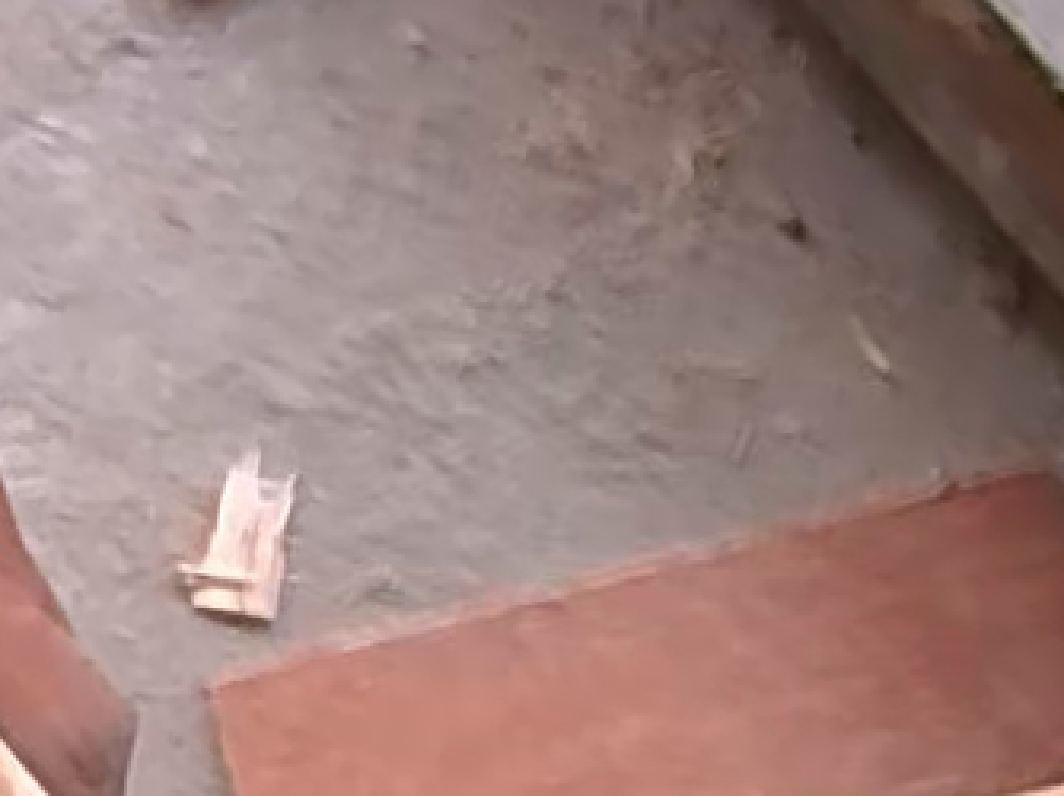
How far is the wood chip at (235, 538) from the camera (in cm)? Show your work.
Edges: (252, 449), (222, 622)
True size ≈ 4.0 cm
Size in the image = √((252 - 222)² + (622 - 449)²) = 176 px
Focal length ≈ 2060 px
Depth = focal length · true size / size in the image = 2060 · 4.0 / 176 = 46.8 cm
